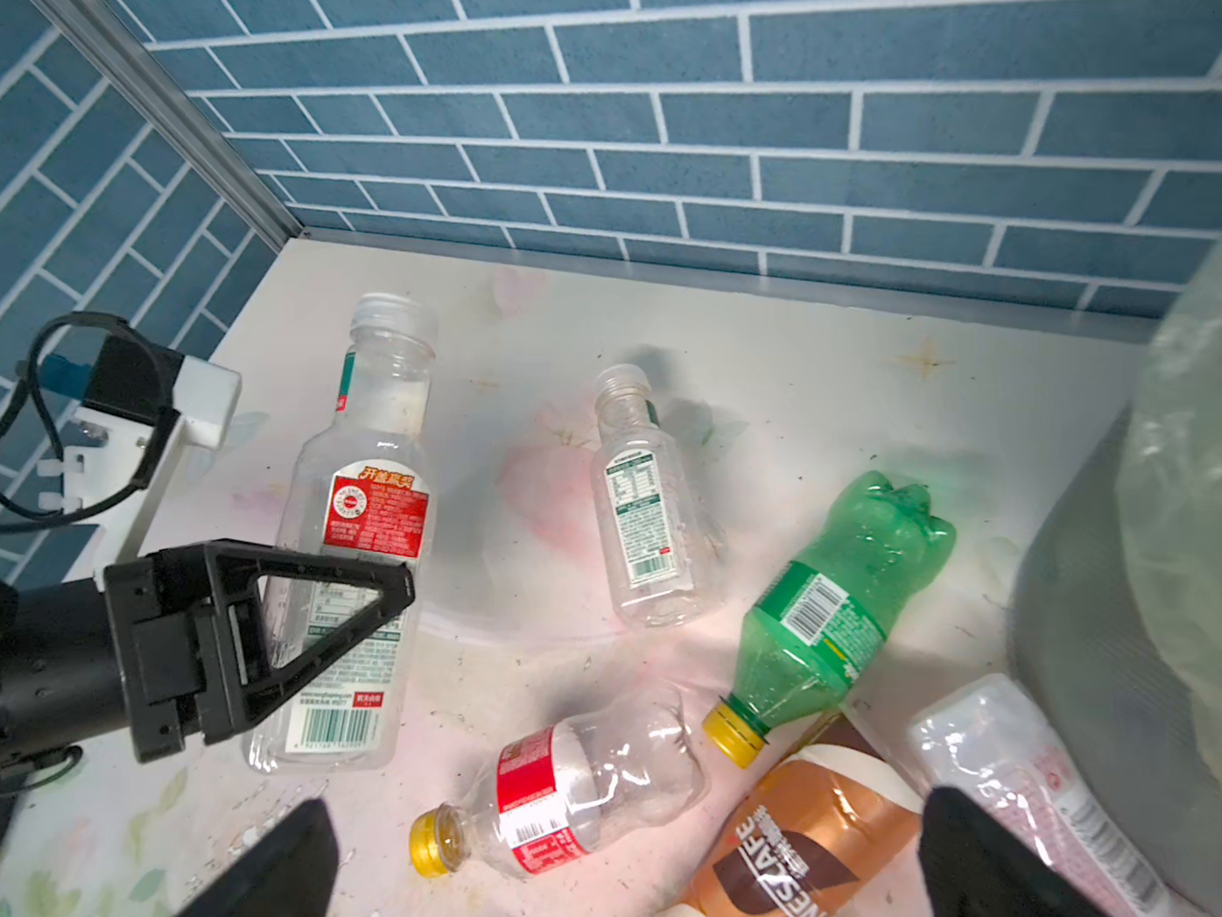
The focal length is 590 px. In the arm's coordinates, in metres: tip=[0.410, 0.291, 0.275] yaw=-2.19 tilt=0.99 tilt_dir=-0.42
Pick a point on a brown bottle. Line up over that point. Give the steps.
Brown bottle: pixel (790, 840)
Going straight down, the gripper lands at: (745, 826)
Error right in the picture ~ 0.019 m
Error up in the picture ~ -0.006 m
Picture right, in the arm's axes = (cos(yaw), sin(yaw)) = (cos(-2.19), sin(-2.19)) = (-0.580, -0.814)
Picture up, in the arm's axes = (-sin(yaw), cos(yaw)) = (0.814, -0.580)
Move = error right * picture right + error up * picture up = 0.019 * (-0.580, -0.814) + (-0.006) * (0.814, -0.580) = (-0.016, -0.012) m
Goal = tip + move = (0.410, 0.291) + (-0.016, -0.012) = (0.394, 0.279) m
Length of the move = sqrt((-0.016)**2 + (-0.012)**2) = 0.02000 m
Lined up before moving (within 0.02 m)? 0.02000 >= 0.02, so no
